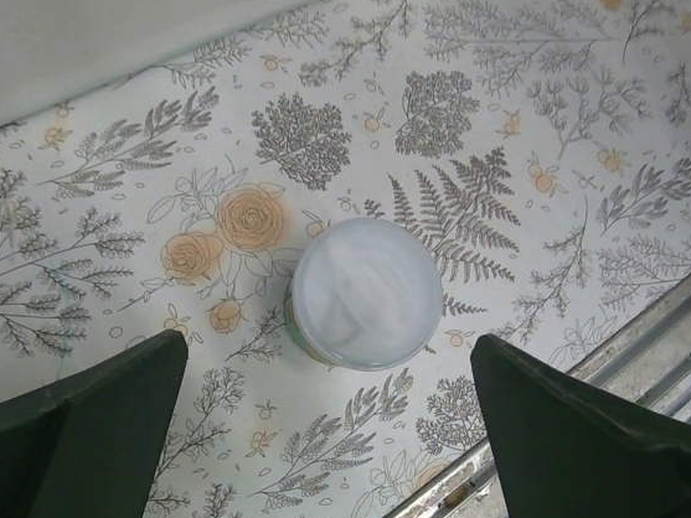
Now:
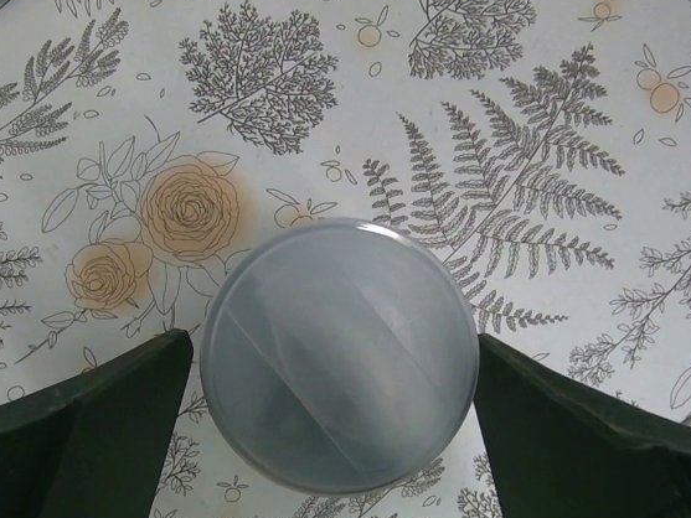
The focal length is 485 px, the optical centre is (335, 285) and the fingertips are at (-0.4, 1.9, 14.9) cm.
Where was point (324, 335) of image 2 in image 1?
[364, 279]
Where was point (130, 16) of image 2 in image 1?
[221, 92]
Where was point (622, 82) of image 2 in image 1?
[520, 170]
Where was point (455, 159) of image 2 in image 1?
[421, 205]
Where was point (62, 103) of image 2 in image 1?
[170, 140]
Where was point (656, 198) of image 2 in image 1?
[539, 242]
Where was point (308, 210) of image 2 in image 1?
[328, 226]
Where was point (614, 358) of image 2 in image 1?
[514, 338]
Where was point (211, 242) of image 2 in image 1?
[263, 241]
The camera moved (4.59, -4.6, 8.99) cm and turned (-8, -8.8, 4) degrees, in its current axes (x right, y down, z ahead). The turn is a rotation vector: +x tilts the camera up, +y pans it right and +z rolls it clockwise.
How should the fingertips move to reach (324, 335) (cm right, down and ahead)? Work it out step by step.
Match in image 1: (364, 279)
Lens distortion: small
Without the rotation = (364, 279) rotated by (8, 8.8, -4) degrees = (438, 205)
Disparity in y = 205 - 335 = -130 px
Pixels from centre = 205 - 285 = -80 px
Depth = (focal length * move down - pixels from centre * move ahead) / disparity = (485 * (-4.6) - (-80) * 8.99) / (-130) = (-2231 - (-719.2)) / (-130) = -1511.8 / (-130) = 11.6 cm
Right of the camera = (x - centre x) * depth / focal length = (324 - 335) * 11.6 / 485 = -0.3 cm
Down from the camera = (y - centre y) * depth / focal length = (335 - 285) * 11.6 / 485 = 1.2 cm
From the fingertips = (right, down, depth) - fingertips = (-0.3, 1.2, 11.6) - (-0.4, 1.9, 14.9) = (0.1, -0.7, -3.3) cm
Between the fingers? no
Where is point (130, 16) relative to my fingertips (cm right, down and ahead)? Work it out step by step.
Match in image 1: (221, 92)
Lens distortion: small
Without the rotation = (221, 92) rotated by (8, 8.8, -4) degrees = (277, 21)
Disparity in x = 277 - 130 = 147 px
Pixels from centre = 277 - 335 = -58 px
Depth = (focal length * move right - pixels from centre * move ahead) / disparity = (485 * 4.59 - (-58) * 8.99) / 147 = (2226.15 - (-521.42)) / 147 = 2747.57 / 147 = 18.7 cm
Right of the camera ~ -8.0 cm
Down from the camera ~ -10.5 cm
From the fingertips = (right, down, depth) - fingertips = (-8.0, -10.5, 18.7) - (-0.4, 1.9, 14.9) = (-7.6, -12.4, 3.8) cm
Between the fingers? no
